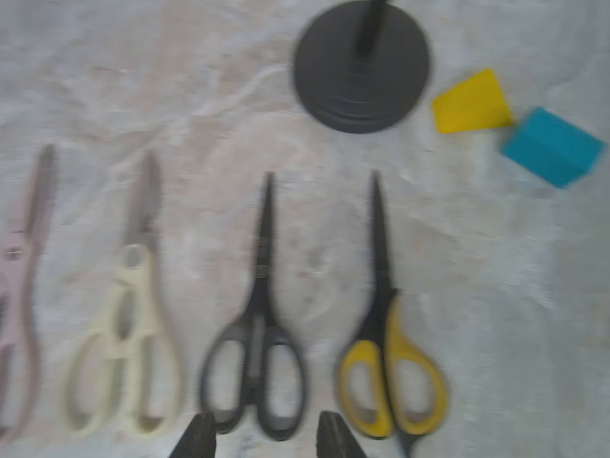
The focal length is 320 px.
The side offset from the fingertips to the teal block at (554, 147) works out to 19.9 centimetres to the right.
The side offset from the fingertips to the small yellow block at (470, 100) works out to 15.3 centimetres to the right.
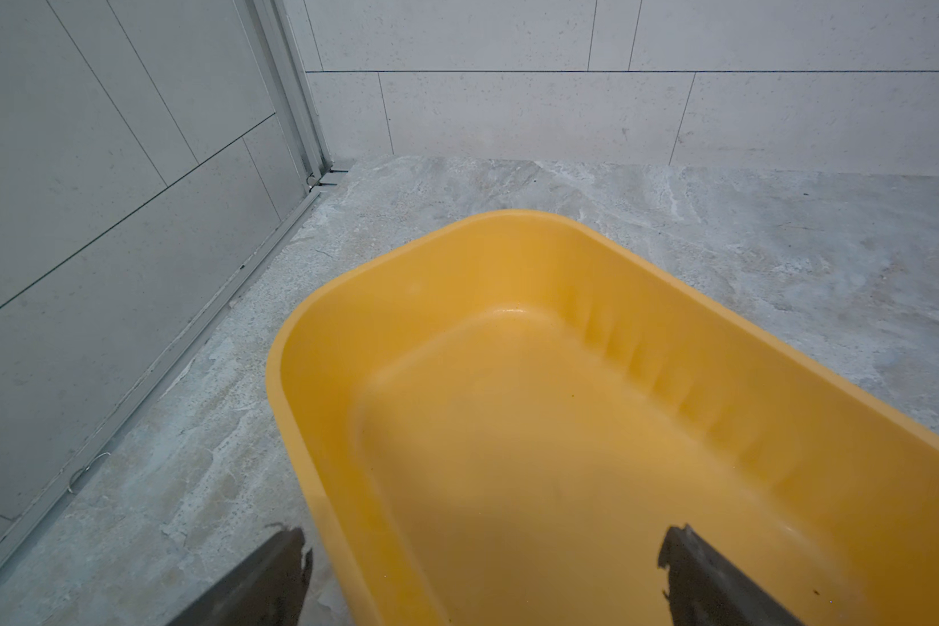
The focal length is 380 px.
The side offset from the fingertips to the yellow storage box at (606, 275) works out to 6.1 centimetres to the right.
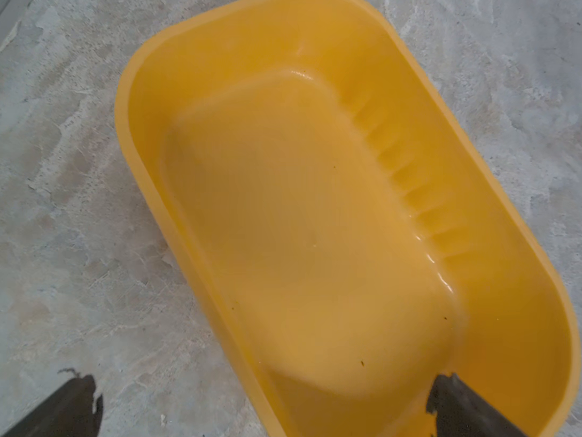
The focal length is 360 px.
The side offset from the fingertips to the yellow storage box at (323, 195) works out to 3.7 centimetres to the right.
